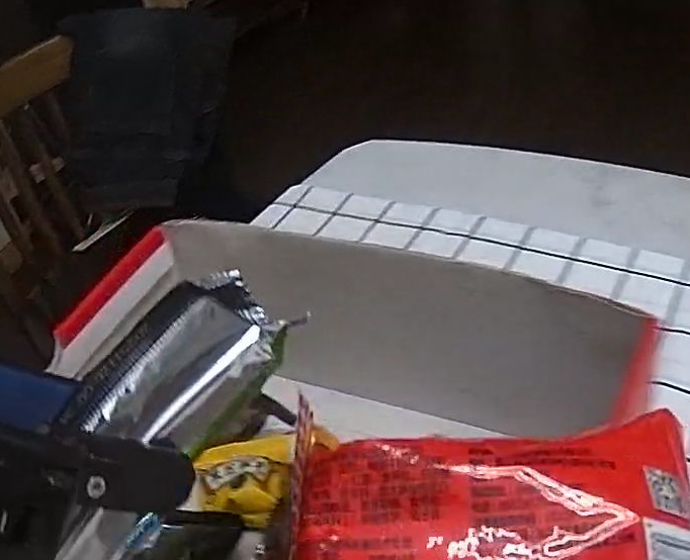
Query: Would you say the spot at pixel (44, 458) is behind the spot at pixel (485, 384), depth-wise, from the camera's view?
(1) No (2) Yes
Result: (1) No
Query: How far is the spot at pixel (75, 154) from me, looking through this camera?
(1) 262mm (2) 122mm (3) 559mm (4) 1195mm
Result: (4) 1195mm
Query: what is distance of the spot at pixel (203, 357) to the camera
(1) 336mm (2) 520mm (3) 217mm (4) 140mm
Result: (3) 217mm
Query: How far from the spot at pixel (504, 510) is the spot at pixel (75, 154)?
(1) 555mm (2) 2613mm (3) 1204mm (4) 256mm
Result: (3) 1204mm
Query: How much further from the camera does the spot at pixel (513, 70) appear to be than the spot at pixel (504, 510)?
(1) 4809mm (2) 2295mm (3) 10075mm (4) 1096mm
Result: (2) 2295mm
Query: Depth reading at the spot at pixel (142, 288)?
(1) 1993mm (2) 4365mm (3) 910mm (4) 416mm
Result: (4) 416mm
